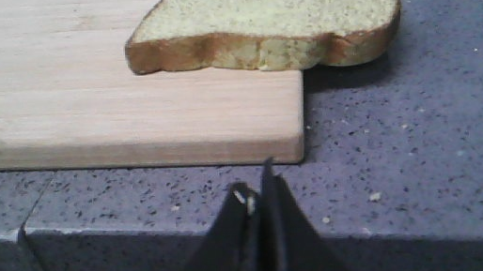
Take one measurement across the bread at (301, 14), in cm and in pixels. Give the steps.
True span ≈ 14.3 cm
Edge pixels: (143, 19), (399, 12)
Span in pixels = √((399 - 143)² + (19 - 12)²) = 256 px
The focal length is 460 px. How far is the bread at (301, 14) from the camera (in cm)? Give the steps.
Distance from the camera = focal length × true span / span in pixels = 460 × 14.3 / 256 = 25.7 cm
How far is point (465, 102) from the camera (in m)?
0.227
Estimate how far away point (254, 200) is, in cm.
10.0
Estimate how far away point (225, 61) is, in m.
0.247
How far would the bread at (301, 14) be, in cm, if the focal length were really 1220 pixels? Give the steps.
Distance from the camera = focal length × true span / span in pixels = 1220 × 14.3 / 256 = 68.1 cm
